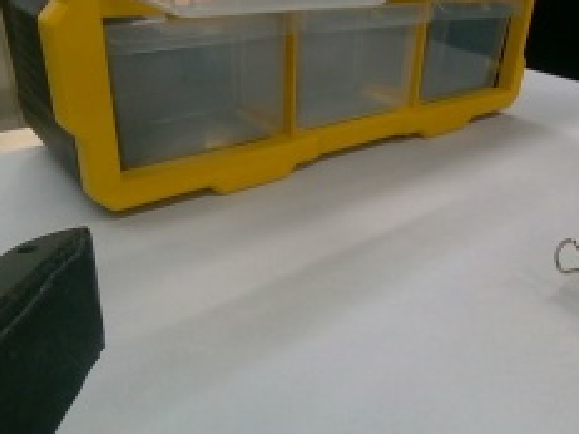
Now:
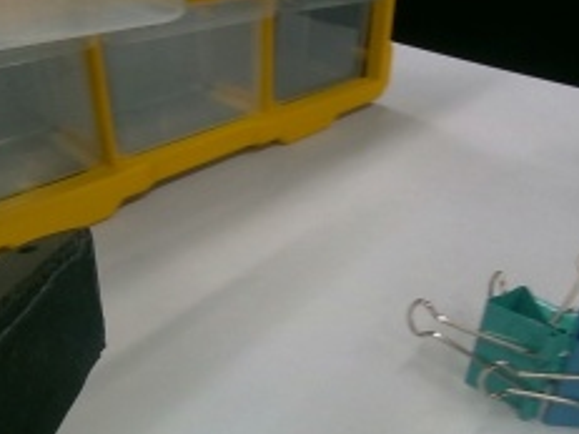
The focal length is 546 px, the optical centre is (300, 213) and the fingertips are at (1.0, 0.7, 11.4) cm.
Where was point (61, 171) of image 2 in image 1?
[250, 135]
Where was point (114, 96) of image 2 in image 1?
[297, 78]
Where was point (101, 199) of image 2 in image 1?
[280, 161]
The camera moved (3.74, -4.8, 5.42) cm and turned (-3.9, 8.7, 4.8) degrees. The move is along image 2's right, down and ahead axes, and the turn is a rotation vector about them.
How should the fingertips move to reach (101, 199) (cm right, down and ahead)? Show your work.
Same point in image 1: (280, 161)
Lens distortion: small
Corrected for the turn = (280, 161) rotated by (3.9, -8.7, -4.8) degrees = (189, 127)
Disparity in x = 189 - 101 = 88 px
Pixels from centre = 189 - 300 = -111 px
Depth = (focal length * move right - pixels from centre * move ahead) / disparity = (546 * 3.74 - (-111) * 5.42) / 88 = (2042.04 - (-601.62)) / 88 = 2643.66 / 88 = 30.0 cm
Right of the camera = (x - centre x) * depth / focal length = (101 - 300) * 30.0 / 546 = -10.9 cm
Down from the camera = (y - centre y) * depth / focal length = (199 - 213) * 30.0 / 546 = -0.8 cm
Offset = (right, down, depth) - fingertips = (-10.9, -0.8, 30.0) - (1.0, 0.7, 11.4) = (-11.9, -1.5, 18.6) cm
Would closing now pinch that exact spot? no
